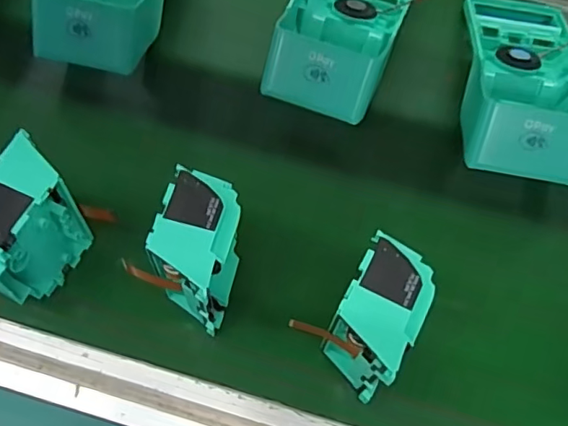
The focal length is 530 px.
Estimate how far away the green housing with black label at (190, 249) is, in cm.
31.9
